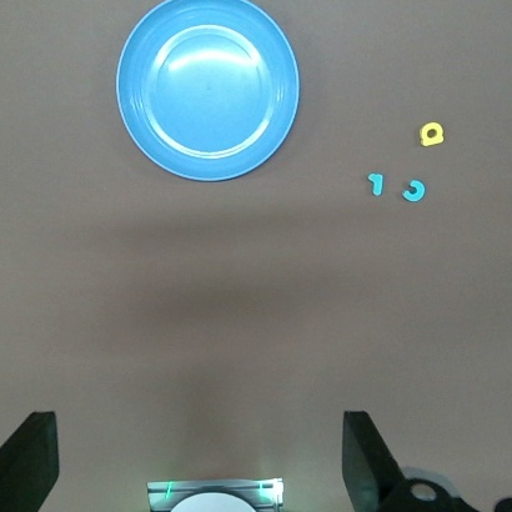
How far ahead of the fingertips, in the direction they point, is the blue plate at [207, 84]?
39.4 cm
